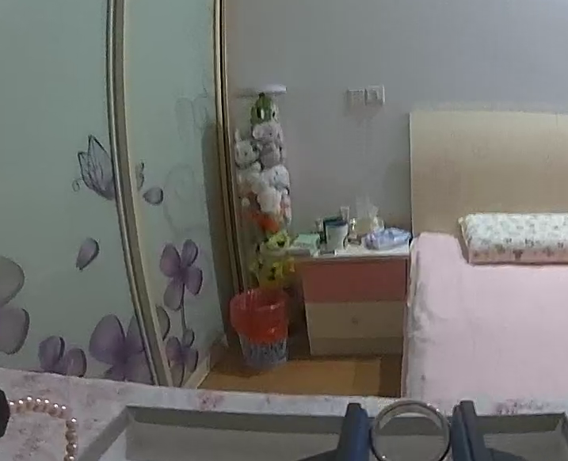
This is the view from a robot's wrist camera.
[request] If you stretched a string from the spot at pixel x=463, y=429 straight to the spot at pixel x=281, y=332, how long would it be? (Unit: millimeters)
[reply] 1986 mm.
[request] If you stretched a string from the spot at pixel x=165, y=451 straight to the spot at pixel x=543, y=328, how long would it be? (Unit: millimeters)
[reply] 1095 mm.
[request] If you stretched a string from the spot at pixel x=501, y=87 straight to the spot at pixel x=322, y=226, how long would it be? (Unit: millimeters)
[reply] 1037 mm.
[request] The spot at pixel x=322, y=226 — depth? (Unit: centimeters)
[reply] 221.3 cm.
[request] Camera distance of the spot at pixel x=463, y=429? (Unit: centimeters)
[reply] 9.5 cm.
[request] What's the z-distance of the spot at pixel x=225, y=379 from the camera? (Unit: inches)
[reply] 78.1 in.
